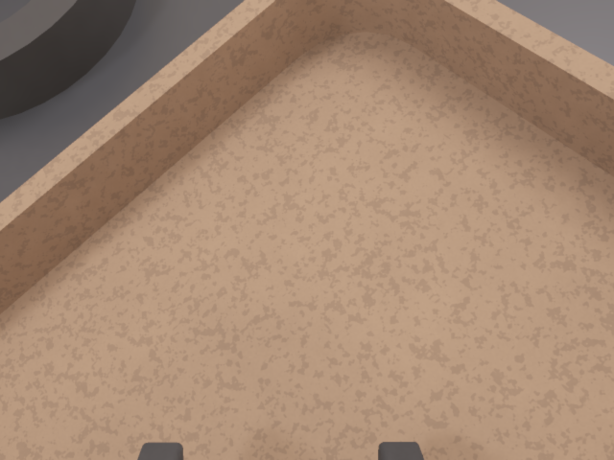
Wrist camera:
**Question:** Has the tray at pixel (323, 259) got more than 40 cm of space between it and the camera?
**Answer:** no

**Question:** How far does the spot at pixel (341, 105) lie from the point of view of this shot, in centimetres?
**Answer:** 19.0 cm

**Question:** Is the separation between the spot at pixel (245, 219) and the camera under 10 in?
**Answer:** yes

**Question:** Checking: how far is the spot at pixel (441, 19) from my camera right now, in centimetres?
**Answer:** 17.3 cm

